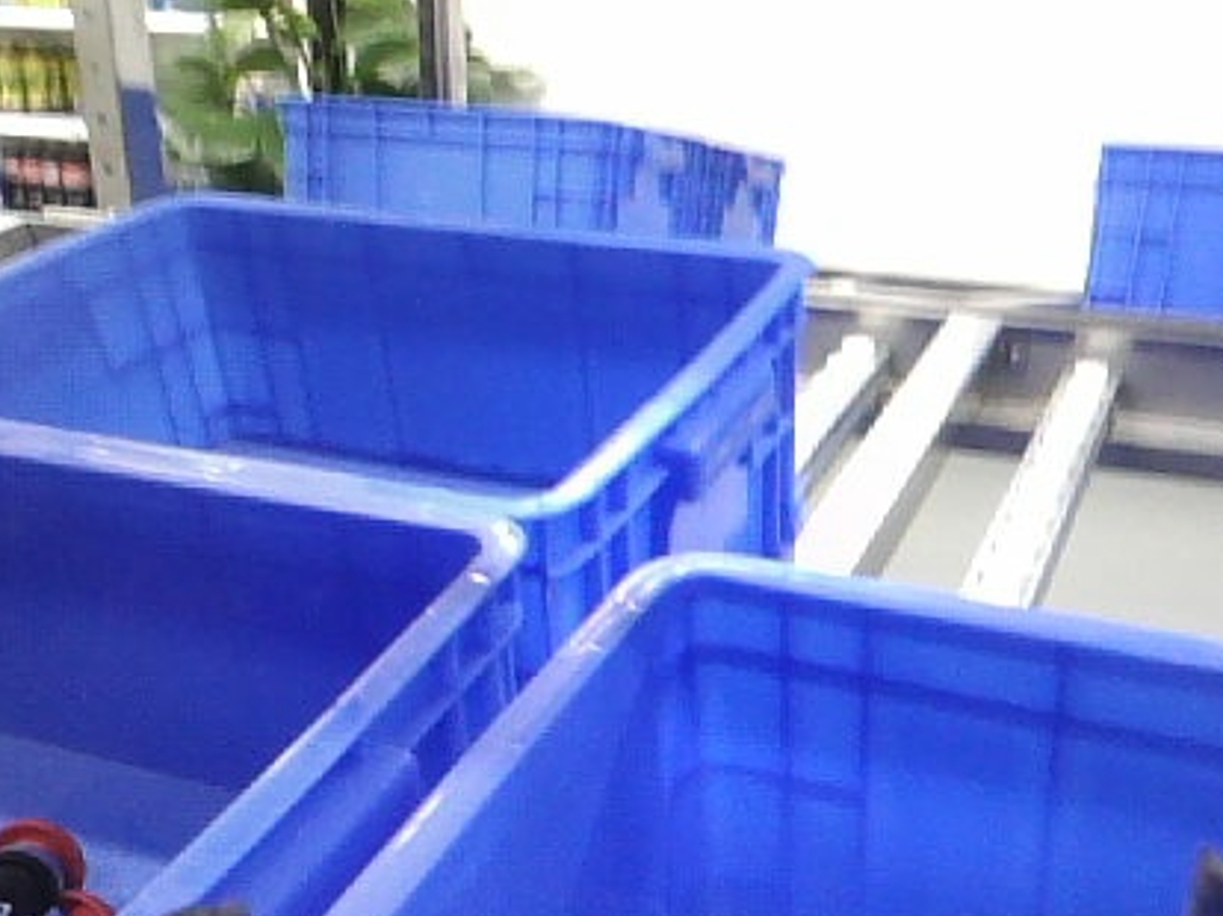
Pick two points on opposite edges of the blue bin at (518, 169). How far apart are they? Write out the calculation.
Physical size ≈ 65.7 cm
Edge pixels: (286, 144), (777, 196)
Apparent size = √((777 − 286)² + (196 − 144)²) = 494 px
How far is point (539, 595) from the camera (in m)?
0.540
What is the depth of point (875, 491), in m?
0.861
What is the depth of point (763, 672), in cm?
50.4
